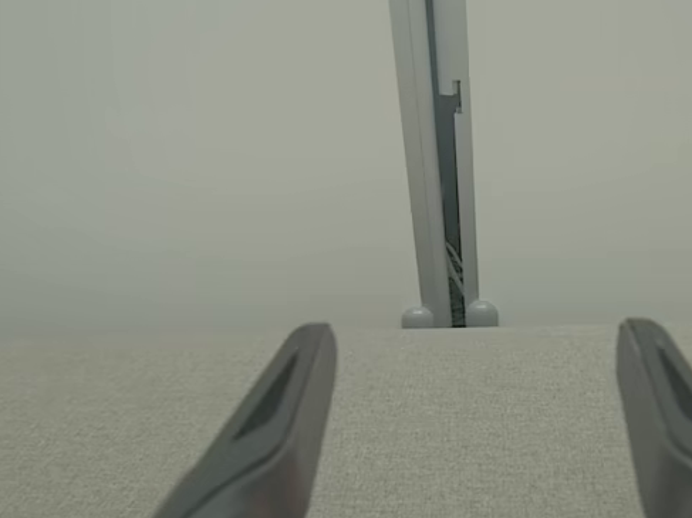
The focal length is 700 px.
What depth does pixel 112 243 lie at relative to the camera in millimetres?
873

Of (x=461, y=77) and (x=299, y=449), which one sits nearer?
(x=299, y=449)

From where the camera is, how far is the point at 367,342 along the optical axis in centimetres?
52.3

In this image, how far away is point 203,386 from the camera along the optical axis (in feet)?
1.602

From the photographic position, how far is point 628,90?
69.8cm

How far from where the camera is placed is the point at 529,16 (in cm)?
69.7

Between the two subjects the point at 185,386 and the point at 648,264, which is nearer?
the point at 185,386

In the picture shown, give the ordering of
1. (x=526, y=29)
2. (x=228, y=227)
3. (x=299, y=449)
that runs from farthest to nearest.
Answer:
1. (x=228, y=227)
2. (x=526, y=29)
3. (x=299, y=449)

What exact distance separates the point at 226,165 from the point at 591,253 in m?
0.423

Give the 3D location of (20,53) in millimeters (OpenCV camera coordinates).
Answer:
(-338, -217, 808)

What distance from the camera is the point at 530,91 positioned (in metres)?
0.723

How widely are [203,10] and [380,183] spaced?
250 mm

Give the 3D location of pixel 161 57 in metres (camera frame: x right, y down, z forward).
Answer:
(-0.189, -0.212, 0.781)

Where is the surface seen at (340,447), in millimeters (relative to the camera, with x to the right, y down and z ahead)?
(-3, 107, 402)

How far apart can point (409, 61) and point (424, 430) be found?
0.452m

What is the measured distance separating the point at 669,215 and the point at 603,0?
0.242m

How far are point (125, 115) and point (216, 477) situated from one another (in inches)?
30.77

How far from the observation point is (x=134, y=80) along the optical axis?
796 mm

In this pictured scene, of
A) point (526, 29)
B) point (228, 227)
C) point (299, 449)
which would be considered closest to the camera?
point (299, 449)

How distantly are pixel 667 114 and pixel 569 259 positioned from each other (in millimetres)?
193

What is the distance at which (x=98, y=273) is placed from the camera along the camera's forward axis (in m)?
0.892

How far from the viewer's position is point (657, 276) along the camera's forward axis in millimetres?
765

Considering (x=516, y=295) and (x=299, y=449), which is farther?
(x=516, y=295)
